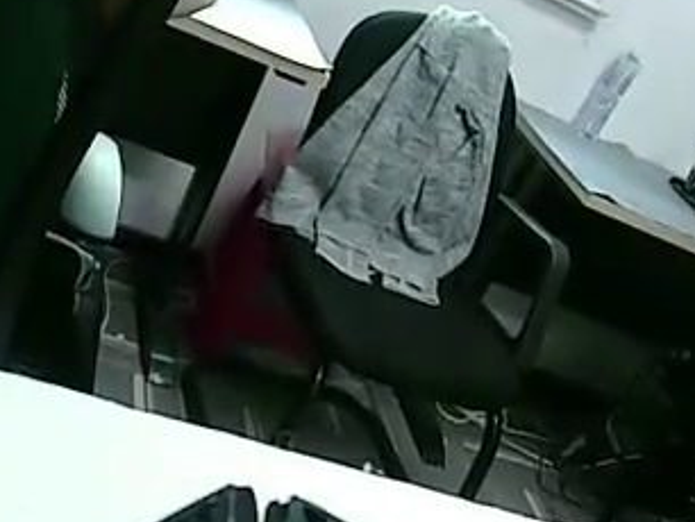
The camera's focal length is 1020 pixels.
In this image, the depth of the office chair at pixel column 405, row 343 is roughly 65.5in.
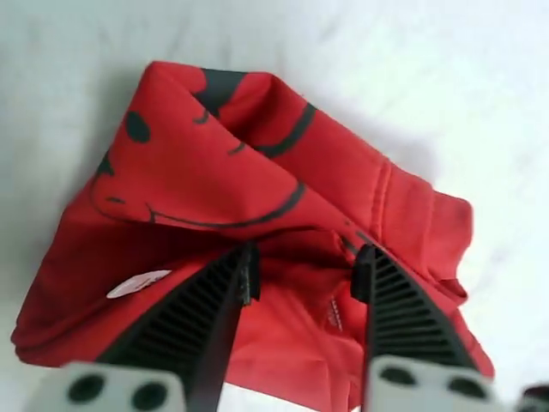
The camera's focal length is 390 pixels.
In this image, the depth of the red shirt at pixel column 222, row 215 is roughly 5.5in.
